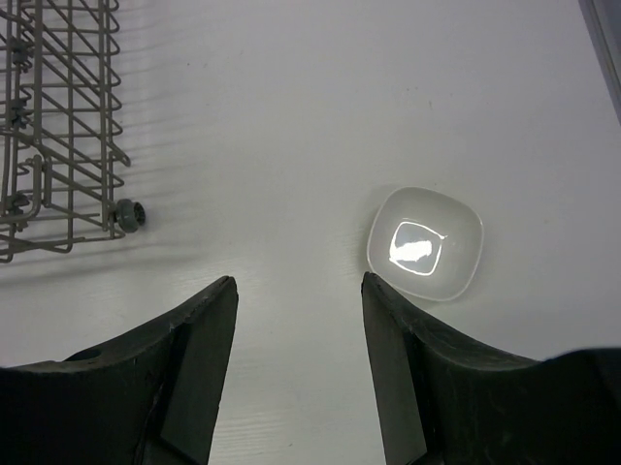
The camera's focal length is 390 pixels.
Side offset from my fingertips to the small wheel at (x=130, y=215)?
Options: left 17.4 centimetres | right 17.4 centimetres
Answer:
left 17.4 centimetres
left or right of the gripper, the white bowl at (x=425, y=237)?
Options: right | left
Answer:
right
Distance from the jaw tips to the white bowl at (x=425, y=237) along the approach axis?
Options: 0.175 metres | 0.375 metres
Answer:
0.175 metres
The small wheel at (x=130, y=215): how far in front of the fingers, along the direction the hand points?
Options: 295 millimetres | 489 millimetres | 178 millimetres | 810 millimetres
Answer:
178 millimetres
